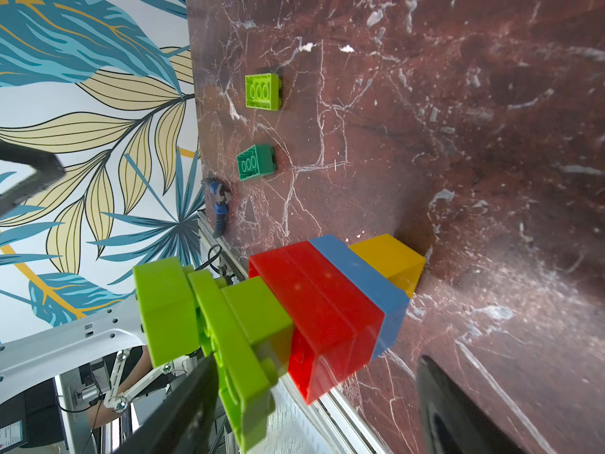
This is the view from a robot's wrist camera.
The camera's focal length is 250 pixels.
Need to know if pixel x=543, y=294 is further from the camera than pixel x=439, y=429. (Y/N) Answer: Y.
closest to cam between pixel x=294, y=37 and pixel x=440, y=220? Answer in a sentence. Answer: Between pixel x=294, y=37 and pixel x=440, y=220, the lens is nearest to pixel x=440, y=220.
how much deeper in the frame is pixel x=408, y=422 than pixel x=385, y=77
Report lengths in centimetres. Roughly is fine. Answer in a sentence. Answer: Along the viewing axis, pixel x=408, y=422 lies beyond pixel x=385, y=77 by 4 cm.
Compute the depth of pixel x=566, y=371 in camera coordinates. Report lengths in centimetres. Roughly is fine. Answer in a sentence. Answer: From the viewpoint of this photo, pixel x=566, y=371 is 11 cm away.
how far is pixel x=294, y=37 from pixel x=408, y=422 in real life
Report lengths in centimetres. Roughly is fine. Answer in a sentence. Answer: The distance separating pixel x=408, y=422 and pixel x=294, y=37 is roughly 32 cm.
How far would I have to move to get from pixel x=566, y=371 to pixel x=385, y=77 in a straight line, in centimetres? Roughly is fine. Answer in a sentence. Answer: The straight-line distance between pixel x=566, y=371 and pixel x=385, y=77 is 17 cm.
